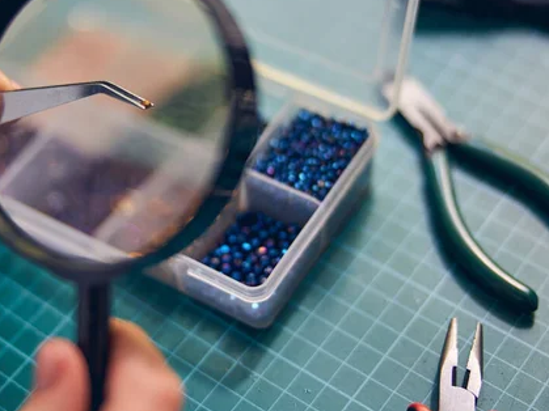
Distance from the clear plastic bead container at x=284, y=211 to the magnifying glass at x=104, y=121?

7.2 cm

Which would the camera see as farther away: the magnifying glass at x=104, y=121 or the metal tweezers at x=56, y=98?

the magnifying glass

